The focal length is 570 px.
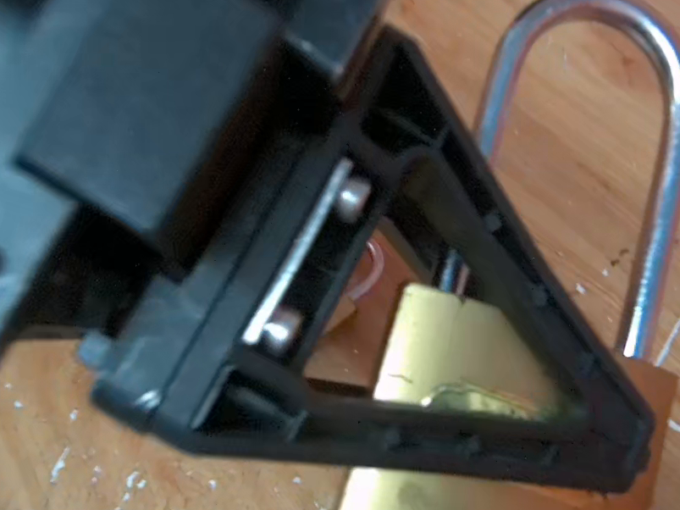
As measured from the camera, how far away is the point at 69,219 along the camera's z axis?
5.8 centimetres

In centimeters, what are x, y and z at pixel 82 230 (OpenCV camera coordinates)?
(-2.8, -0.2, 6.2)

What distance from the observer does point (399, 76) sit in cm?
8.7

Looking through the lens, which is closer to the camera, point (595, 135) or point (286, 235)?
point (286, 235)

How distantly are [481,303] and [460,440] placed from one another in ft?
0.081

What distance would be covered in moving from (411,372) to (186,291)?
4.5 centimetres

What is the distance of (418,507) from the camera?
0.321 ft

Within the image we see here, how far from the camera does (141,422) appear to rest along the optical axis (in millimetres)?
74

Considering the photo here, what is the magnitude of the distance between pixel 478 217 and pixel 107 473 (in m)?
0.189

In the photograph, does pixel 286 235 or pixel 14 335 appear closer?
pixel 14 335

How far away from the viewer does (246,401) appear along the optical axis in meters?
0.079

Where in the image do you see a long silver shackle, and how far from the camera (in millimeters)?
(677,137), 123 millimeters

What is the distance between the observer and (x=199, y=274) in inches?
2.98

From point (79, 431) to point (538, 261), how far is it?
0.663 ft

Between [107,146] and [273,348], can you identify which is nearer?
[107,146]

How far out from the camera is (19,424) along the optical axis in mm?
227

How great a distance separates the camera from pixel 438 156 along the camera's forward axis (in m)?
0.089

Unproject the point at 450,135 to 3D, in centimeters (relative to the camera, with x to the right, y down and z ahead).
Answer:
(1.7, -1.7, 9.0)
